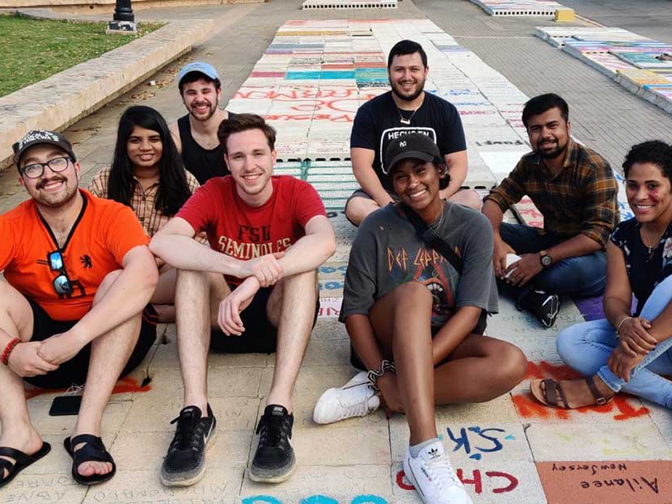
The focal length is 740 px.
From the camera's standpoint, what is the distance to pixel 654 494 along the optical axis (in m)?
2.65

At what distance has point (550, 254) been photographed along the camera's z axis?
4056mm

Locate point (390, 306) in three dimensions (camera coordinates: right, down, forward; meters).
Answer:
(0.22, 0.22, 3.06)

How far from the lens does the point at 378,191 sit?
471 centimetres

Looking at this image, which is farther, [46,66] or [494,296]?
[46,66]

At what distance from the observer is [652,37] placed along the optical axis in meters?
15.8

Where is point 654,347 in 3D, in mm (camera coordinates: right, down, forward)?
(1301, 390, 2993)

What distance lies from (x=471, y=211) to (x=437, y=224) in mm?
159

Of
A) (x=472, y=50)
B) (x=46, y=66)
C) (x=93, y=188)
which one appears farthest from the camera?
(x=472, y=50)

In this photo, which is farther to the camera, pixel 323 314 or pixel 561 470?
pixel 323 314

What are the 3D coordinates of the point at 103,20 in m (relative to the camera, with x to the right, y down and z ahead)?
(-5.65, -5.63, 17.96)

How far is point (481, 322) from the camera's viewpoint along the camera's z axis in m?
3.24

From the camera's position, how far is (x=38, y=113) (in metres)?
7.38

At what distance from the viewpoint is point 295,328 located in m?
3.10

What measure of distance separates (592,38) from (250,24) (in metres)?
8.49

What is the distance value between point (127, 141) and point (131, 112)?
0.50 feet

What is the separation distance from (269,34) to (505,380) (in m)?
15.0

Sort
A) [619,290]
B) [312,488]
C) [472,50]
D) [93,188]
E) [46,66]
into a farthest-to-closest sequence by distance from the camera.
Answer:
[472,50], [46,66], [93,188], [619,290], [312,488]

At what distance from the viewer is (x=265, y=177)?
131 inches

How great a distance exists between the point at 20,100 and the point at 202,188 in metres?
5.54

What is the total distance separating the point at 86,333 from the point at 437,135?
268 centimetres

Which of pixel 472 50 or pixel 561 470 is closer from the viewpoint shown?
pixel 561 470

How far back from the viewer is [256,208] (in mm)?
3458
